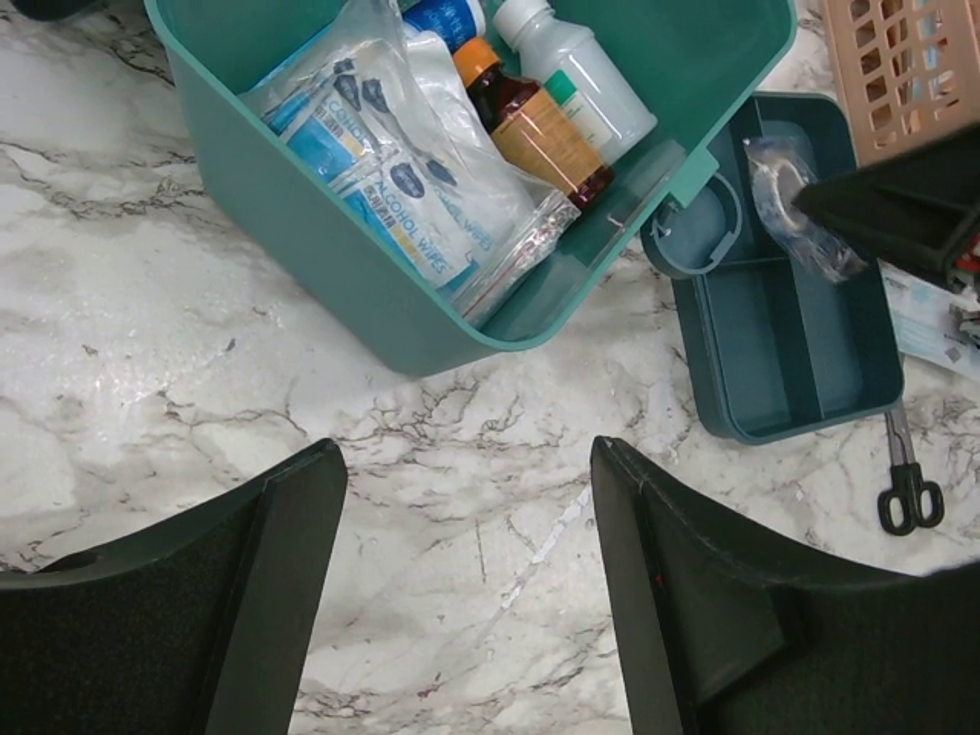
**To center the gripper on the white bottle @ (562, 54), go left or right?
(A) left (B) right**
(B)

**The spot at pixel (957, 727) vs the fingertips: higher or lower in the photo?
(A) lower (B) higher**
(A)

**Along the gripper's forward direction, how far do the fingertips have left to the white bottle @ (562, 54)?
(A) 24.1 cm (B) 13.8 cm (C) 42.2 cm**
(A)

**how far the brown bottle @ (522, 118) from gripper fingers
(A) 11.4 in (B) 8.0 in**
(B)

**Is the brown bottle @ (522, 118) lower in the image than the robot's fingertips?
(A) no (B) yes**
(A)

